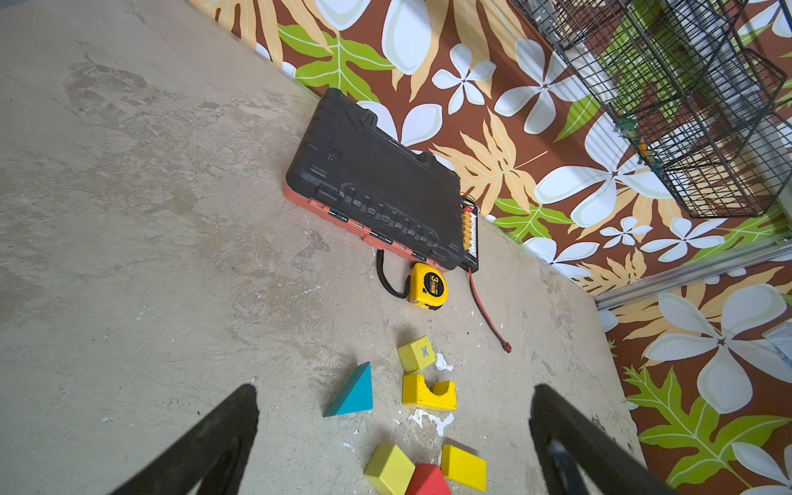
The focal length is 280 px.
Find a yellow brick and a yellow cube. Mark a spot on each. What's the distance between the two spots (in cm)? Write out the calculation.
Yellow brick: pixel (463, 468), depth ≈ 30.9 cm
Yellow cube: pixel (416, 353), depth ≈ 32.2 cm
Offset across the image ≈ 12.7 cm
Depth offset = 32.2 - 30.9 = 1.3 cm
Distance = sqrt(offset across the image^2 + depth offset^2) = sqrt(12.7^2 + 1.3^2) = 12.8 cm
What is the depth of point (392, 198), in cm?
37.4
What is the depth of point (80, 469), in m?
0.176
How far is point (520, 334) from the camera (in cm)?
50.3
